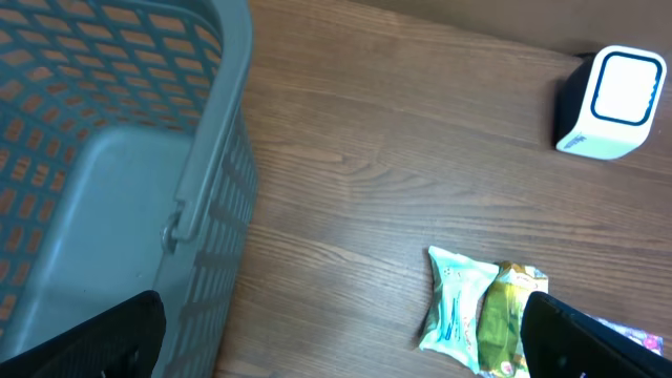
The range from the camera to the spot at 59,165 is 0.416 m.
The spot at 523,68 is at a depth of 0.517 m.
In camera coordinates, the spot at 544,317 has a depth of 0.079 m.
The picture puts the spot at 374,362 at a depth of 0.412 m.
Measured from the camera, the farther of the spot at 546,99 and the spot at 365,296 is the spot at 546,99.
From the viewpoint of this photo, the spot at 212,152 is 0.178 m away.
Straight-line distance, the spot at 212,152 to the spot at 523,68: 0.514 m.
